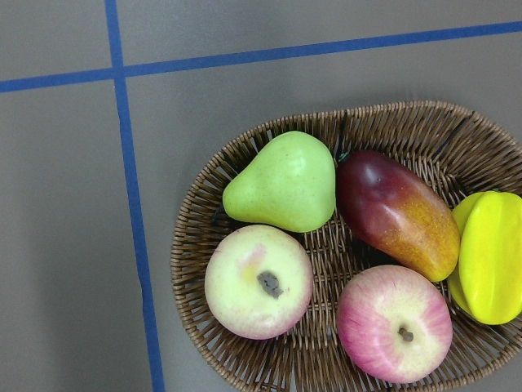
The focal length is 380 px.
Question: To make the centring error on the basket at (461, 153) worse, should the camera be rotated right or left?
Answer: Left.

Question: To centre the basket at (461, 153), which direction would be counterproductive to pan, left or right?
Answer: Left.

